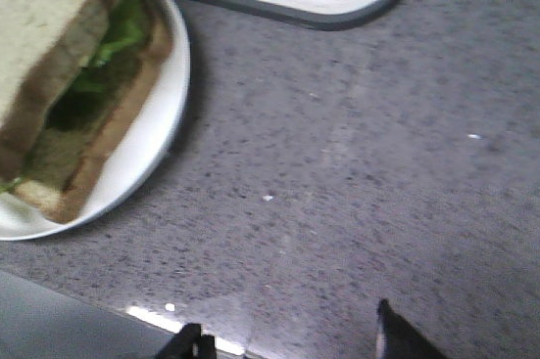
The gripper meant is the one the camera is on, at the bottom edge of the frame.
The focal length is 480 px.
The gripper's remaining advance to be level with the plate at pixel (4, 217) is 17 cm.
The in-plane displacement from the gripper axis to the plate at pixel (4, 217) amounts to 17 cm left and 3 cm down.
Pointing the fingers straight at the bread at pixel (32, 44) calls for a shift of 12 cm left and 7 cm up.
